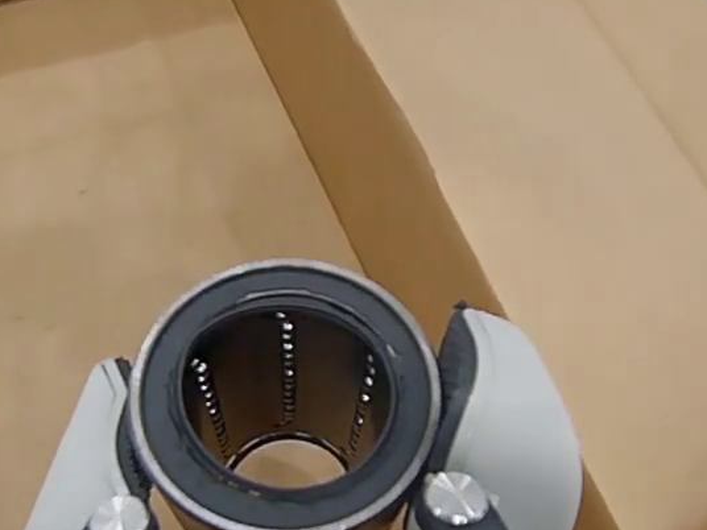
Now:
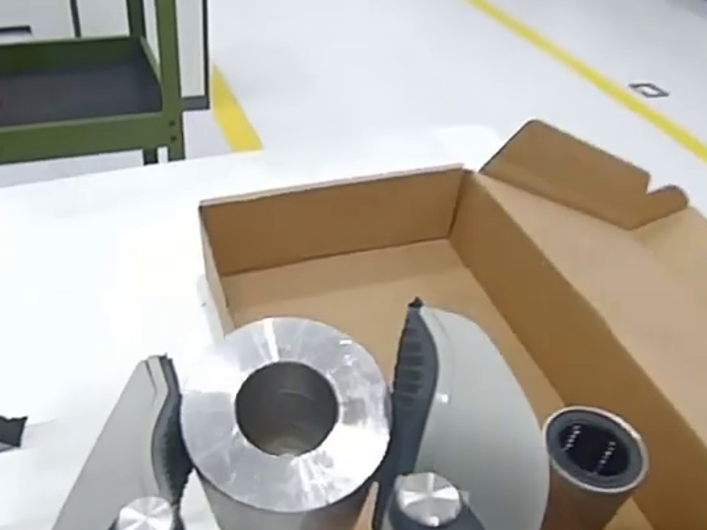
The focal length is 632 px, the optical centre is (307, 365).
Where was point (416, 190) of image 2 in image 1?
out of view
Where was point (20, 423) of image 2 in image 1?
out of view
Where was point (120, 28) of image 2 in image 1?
out of view
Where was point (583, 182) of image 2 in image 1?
out of view
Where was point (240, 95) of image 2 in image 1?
out of view
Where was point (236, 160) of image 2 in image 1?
out of view
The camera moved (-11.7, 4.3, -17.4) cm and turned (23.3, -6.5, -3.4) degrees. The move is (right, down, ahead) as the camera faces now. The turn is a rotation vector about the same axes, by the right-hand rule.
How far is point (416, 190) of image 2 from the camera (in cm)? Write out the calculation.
In image 1: out of view, so can't triangulate
Depth ≈ 48.4 cm
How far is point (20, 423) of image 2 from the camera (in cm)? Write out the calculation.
In image 1: out of view, so can't triangulate
Depth ≈ 27.0 cm
